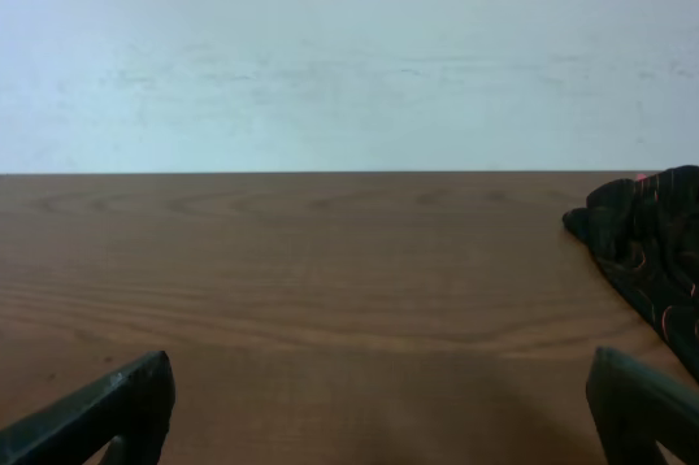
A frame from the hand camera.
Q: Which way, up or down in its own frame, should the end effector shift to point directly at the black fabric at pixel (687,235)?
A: down
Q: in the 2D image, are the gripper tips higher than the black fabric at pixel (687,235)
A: no
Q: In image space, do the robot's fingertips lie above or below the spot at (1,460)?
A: above
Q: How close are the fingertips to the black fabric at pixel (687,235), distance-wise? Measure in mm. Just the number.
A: 438
